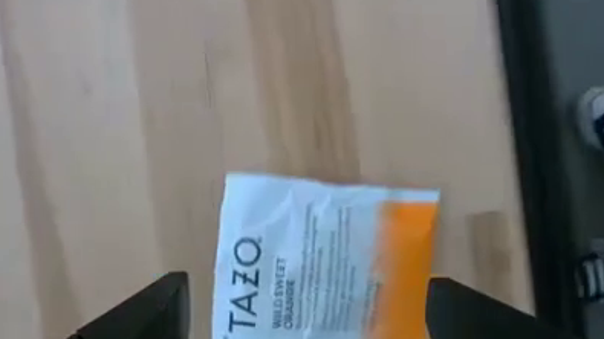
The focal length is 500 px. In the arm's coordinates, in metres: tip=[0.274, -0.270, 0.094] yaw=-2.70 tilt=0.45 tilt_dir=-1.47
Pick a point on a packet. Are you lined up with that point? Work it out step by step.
Packet: at (324, 245)
Spot straight below the gripper: (260, 275)
Gap right in the picture ≈ 0.027 m
Gap up in the picture ≈ 0.012 m
Picture right, in the arm's axes = (cos(yaw), sin(yaw)) = (cos(-2.70), sin(-2.70)) = (-0.904, -0.427)
Picture up, in the arm's axes = (-sin(yaw), cos(yaw)) = (0.427, -0.904)
Move = gap right × picture right + gap up × picture up = 0.027 × (-0.904, -0.427) + 0.012 × (0.427, -0.904) = (-0.019, -0.022) m
Goal = tip + move = (0.274, -0.270) + (-0.019, -0.022) = (0.255, -0.292) m
Length of the move = √((-0.019)² + (-0.022)²) = 0.029 m
Lined up (within 0.02 m)? 0.029 ≥ 0.02, so no
